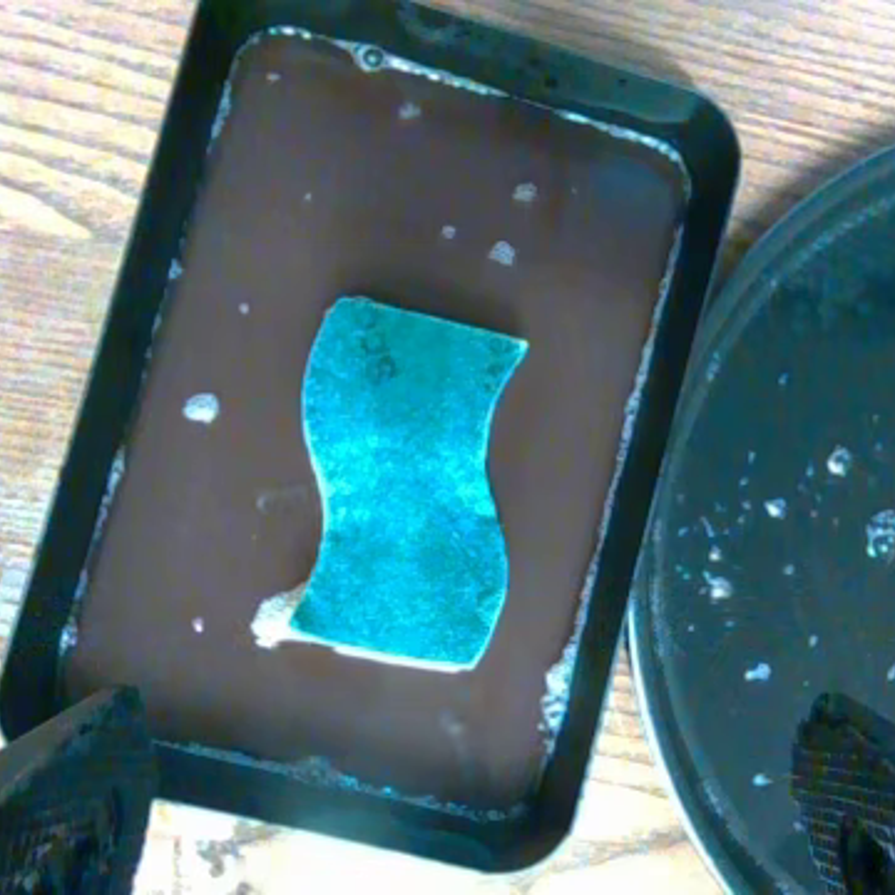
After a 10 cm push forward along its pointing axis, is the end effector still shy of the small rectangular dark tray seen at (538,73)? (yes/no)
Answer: yes
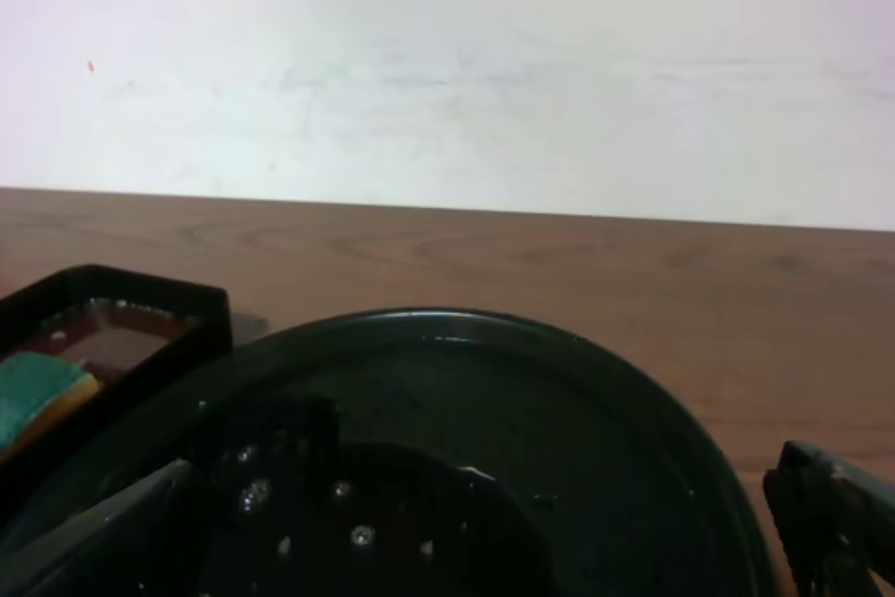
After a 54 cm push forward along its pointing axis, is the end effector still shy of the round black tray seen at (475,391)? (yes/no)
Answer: no
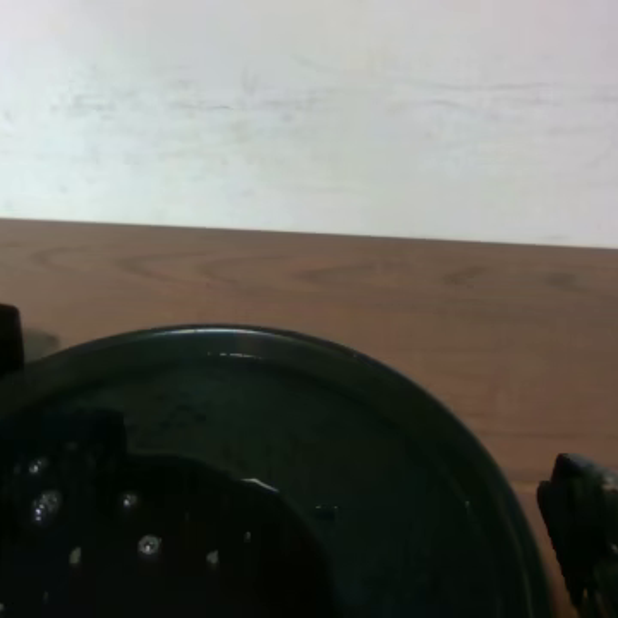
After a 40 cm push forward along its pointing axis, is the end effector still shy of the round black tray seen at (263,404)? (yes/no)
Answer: no
